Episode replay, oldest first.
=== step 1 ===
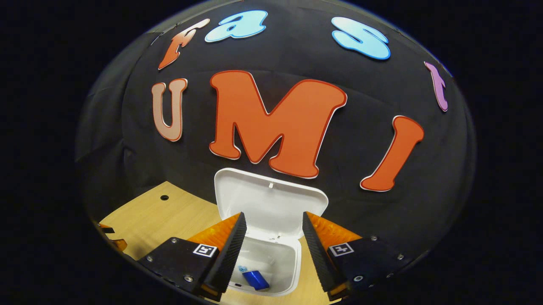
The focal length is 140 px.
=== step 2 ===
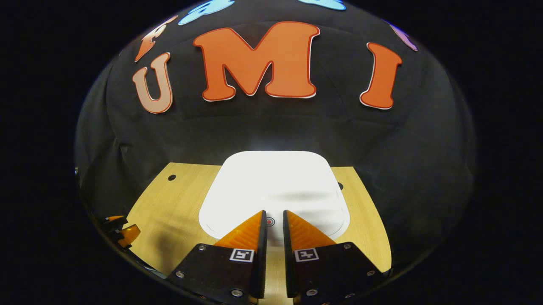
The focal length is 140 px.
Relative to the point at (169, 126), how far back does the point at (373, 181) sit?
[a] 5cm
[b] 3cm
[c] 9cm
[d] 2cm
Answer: c
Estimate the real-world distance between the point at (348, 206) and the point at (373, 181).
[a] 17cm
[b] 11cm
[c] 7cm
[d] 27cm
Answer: d
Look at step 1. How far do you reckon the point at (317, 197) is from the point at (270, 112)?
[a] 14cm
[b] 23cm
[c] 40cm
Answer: b
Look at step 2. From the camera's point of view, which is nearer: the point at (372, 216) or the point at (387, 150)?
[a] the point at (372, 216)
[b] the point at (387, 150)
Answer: a
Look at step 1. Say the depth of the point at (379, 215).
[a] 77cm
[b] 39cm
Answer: b
